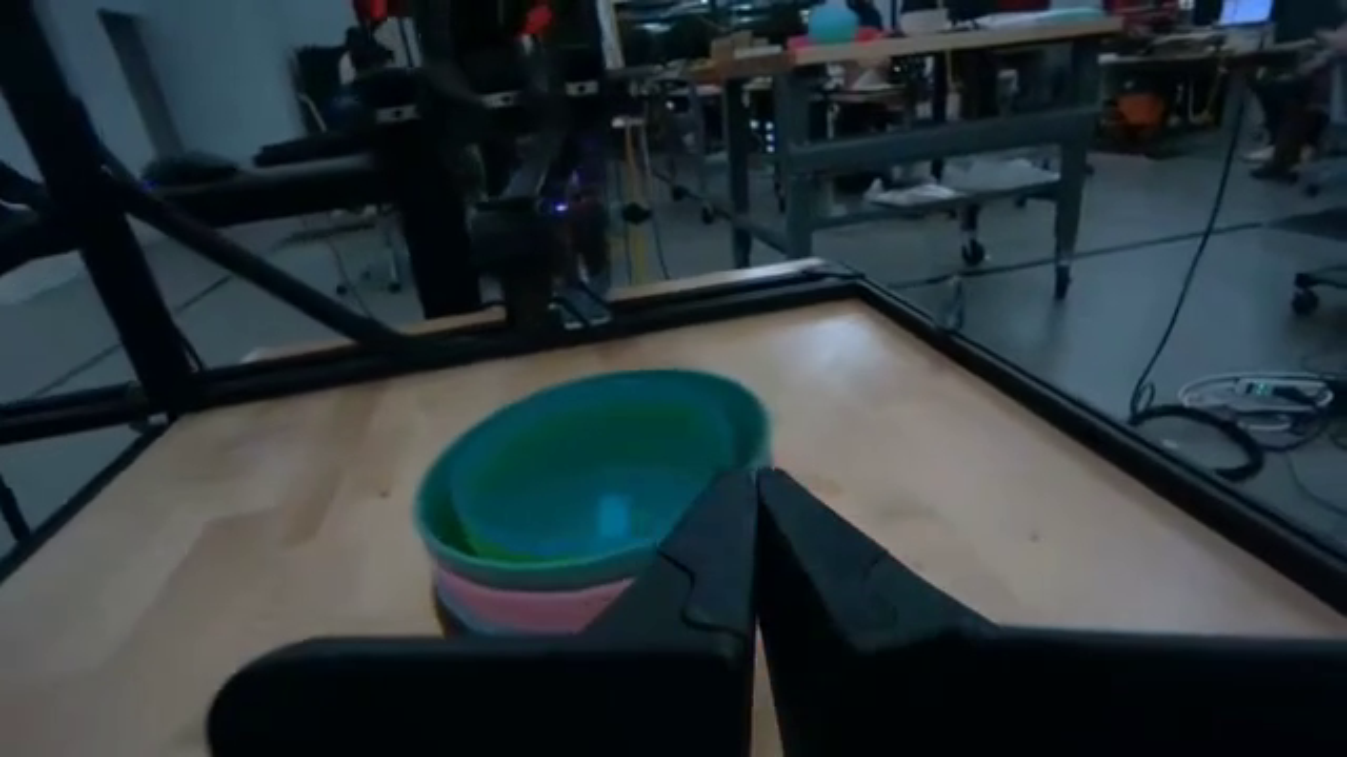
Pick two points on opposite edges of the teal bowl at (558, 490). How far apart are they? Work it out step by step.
Actual span ~ 13.9 cm
Edges: (417, 525), (767, 438)
Span in the image = sqrt((767 - 417)**2 + (525 - 438)**2) = 361 px
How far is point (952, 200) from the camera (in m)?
2.694
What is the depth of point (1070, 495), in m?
0.405
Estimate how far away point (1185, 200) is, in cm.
386.1
